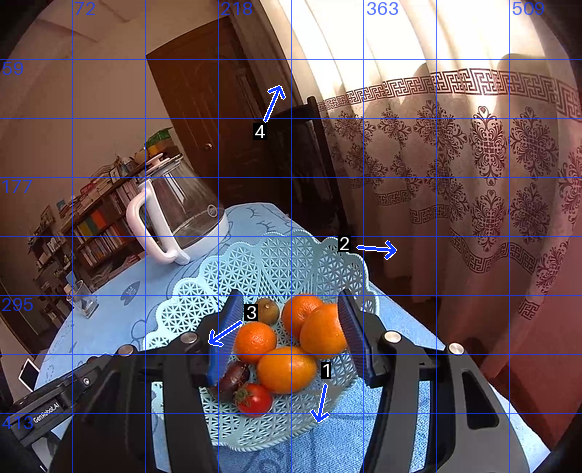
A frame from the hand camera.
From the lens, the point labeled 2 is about eighty-nine centimetres away.
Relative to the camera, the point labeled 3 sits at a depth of seven centimetres.
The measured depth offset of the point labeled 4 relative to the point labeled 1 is one hundred twenty centimetres.
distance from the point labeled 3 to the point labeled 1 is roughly seven centimetres
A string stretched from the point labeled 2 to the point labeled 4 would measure one hundred twenty-seven centimetres.
